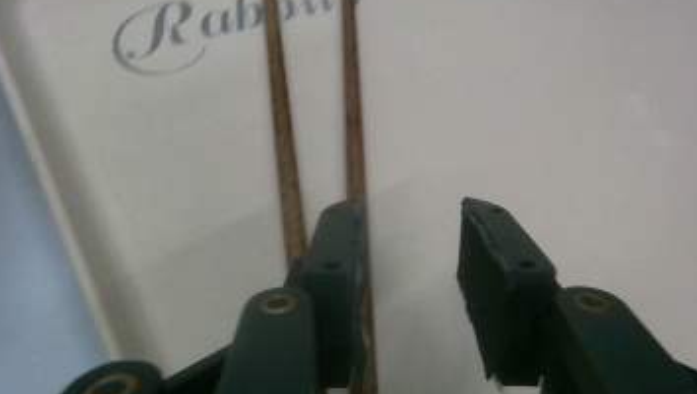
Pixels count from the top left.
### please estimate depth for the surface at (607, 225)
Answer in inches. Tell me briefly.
I'd say 6.0 inches.

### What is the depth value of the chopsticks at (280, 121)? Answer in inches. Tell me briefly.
5.7 inches from the camera.

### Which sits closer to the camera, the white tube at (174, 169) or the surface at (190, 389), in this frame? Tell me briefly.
I don't see the white tube anywhere in the frame.

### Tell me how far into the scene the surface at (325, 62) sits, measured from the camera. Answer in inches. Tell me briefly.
Roughly 6.4 inches from the viewpoint.

